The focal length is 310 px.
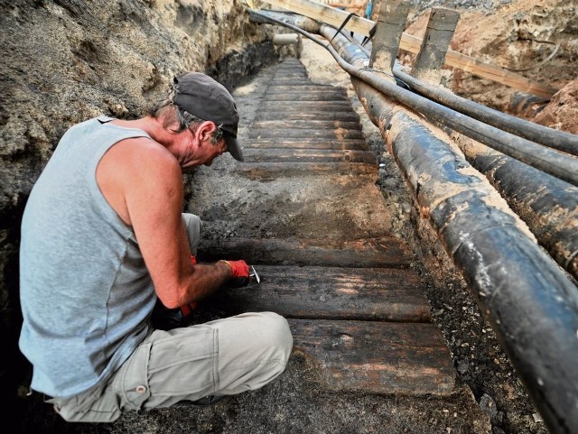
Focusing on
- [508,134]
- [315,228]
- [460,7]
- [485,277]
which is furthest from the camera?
[460,7]

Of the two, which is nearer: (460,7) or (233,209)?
(233,209)

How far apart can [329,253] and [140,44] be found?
2837mm

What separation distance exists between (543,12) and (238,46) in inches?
229

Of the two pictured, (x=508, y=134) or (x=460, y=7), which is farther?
(x=460, y=7)

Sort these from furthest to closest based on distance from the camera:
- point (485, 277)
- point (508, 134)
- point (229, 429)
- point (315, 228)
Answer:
point (315, 228)
point (229, 429)
point (508, 134)
point (485, 277)

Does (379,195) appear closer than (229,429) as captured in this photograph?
No

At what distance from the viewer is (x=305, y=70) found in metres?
8.58

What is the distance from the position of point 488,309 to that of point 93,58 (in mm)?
3116

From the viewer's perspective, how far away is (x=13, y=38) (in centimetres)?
185

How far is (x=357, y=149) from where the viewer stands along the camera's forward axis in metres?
4.13

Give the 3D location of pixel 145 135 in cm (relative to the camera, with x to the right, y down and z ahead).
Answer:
(-63, -36, 137)

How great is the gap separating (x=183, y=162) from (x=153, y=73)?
1.90m

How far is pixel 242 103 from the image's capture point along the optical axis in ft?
18.5

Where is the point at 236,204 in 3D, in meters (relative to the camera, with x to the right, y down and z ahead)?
(-0.53, -0.13, 3.17)

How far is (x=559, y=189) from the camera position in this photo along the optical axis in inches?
50.4

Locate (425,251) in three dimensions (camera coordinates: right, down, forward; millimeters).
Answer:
(1133, 284, 2594)

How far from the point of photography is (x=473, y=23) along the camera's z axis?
698 cm

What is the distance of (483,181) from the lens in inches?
50.2

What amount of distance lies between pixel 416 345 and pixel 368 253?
88cm

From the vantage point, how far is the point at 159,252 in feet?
4.23

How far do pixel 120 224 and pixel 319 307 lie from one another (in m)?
1.30

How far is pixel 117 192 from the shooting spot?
1.25 meters
